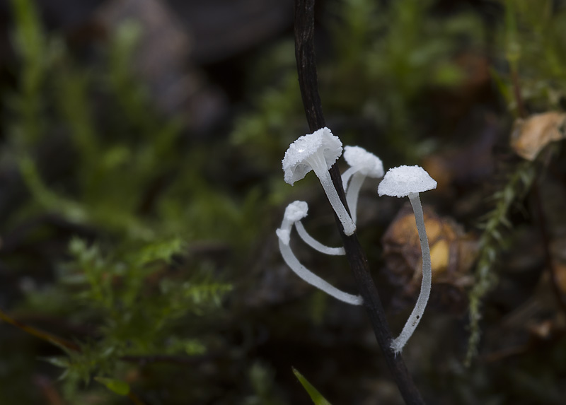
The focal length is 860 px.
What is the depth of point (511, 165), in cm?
7.9
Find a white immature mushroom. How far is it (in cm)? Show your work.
Location: (412, 189)
Edges: (400, 351), (408, 166)
Size in the image = sqrt((408 - 400)^2 + (351 - 166)^2) = 185 px
Real size ≈ 1.2 cm
Depth = focal length * real size / size in the image = 860 * 1.2 / 185 = 5.6 cm
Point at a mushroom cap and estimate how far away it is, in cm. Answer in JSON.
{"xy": [310, 153], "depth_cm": 5.6}
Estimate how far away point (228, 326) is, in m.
0.086
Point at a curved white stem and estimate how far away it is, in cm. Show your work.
Location: (425, 278)
Edges: (400, 351), (418, 194)
Size in the image = sqrt((418 - 400)^2 + (351 - 194)^2) = 158 px
Real size ≈ 1.1 cm
Depth = focal length * real size / size in the image = 860 * 1.1 / 158 = 6.0 cm
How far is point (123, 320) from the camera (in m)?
0.080
